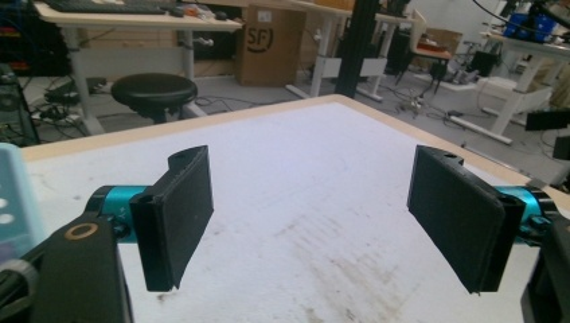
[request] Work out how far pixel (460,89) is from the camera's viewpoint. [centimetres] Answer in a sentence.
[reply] Measured from the camera, pixel (460,89) is 354.6 cm away.
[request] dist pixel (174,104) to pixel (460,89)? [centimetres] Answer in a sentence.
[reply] Between pixel (174,104) and pixel (460,89), the distance is 359.7 cm.
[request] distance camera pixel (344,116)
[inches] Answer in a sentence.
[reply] The z-distance from the camera to pixel (344,116) is 23.3 in.
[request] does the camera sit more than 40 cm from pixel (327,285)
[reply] no
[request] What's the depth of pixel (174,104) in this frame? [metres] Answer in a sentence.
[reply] In camera coordinates, pixel (174,104) has a depth of 1.116 m.
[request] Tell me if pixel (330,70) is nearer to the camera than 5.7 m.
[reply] yes
